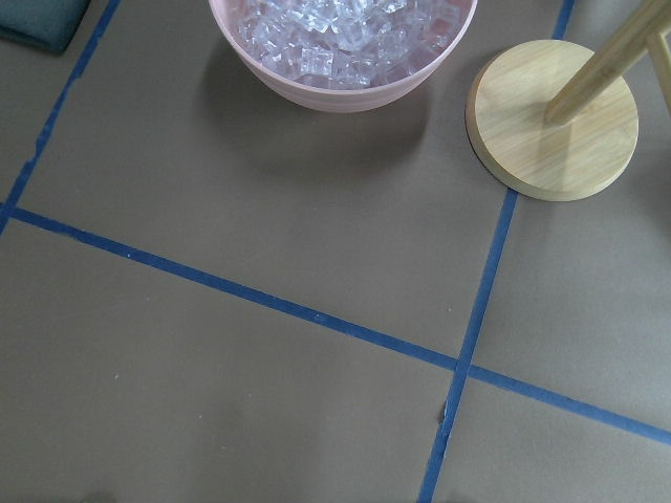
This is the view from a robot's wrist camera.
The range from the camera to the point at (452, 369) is 39.1cm.
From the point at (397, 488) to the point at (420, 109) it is 31.8cm.
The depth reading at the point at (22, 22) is 42.9cm.
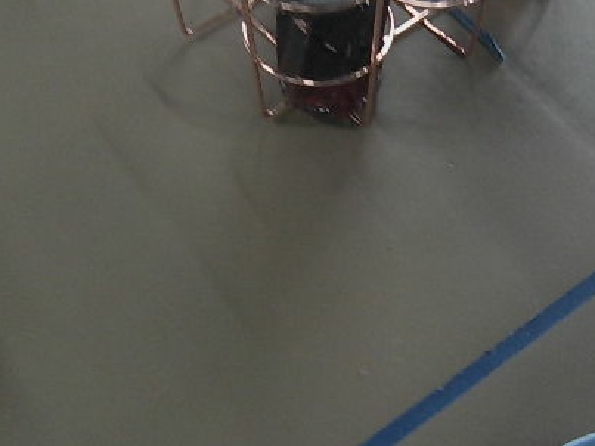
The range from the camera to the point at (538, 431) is 35.8cm.
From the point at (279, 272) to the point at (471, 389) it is 12.8cm.
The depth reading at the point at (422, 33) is 48.2cm.
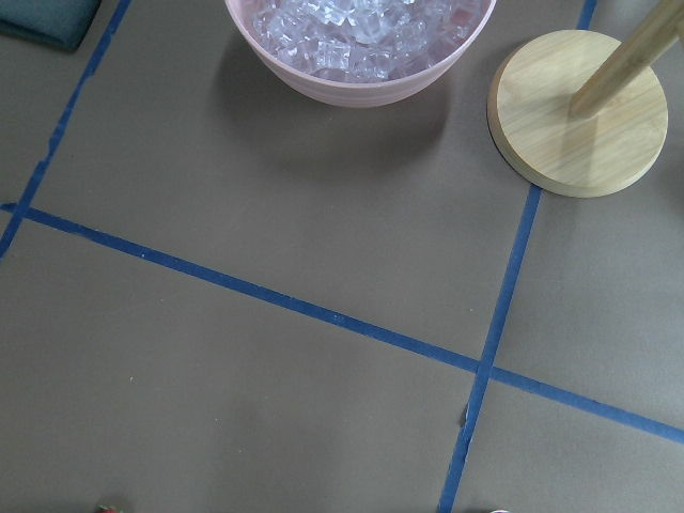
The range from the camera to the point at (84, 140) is 42.6cm.
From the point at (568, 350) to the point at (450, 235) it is 12.9cm.
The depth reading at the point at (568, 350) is 39.0cm.
